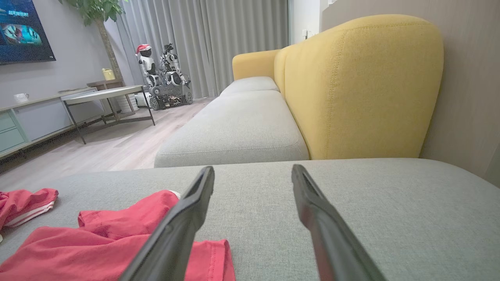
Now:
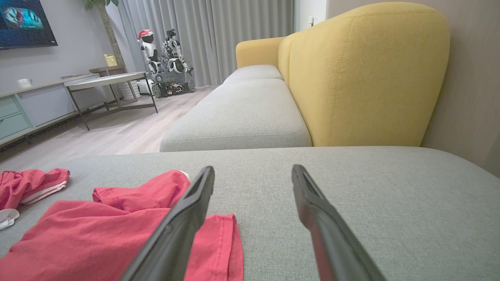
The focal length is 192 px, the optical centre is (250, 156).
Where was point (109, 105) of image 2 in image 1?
[107, 118]
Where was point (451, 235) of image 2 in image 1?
[458, 257]
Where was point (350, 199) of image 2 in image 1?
[350, 218]
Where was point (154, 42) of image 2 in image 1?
[151, 56]
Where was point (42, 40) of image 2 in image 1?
[40, 56]
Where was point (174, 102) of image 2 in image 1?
[171, 115]
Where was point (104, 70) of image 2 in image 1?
[102, 84]
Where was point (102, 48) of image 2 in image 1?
[100, 62]
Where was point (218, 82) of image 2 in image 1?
[215, 94]
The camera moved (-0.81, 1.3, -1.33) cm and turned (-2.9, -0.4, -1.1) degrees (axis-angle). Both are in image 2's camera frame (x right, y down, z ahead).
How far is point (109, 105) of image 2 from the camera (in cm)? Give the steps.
Match in image 1: (107, 118)
Lens distortion: small
Corrected for the turn = (107, 118) rotated by (2.9, 0.4, 1.1) degrees = (108, 105)
Shift in x = 108 - 109 = -1 px, too small to triangulate
Depth ≈ 276.5 cm
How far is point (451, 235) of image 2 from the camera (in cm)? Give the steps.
Match in image 1: (458, 257)
Lens distortion: too large to triangulate
Depth ≈ 22.5 cm
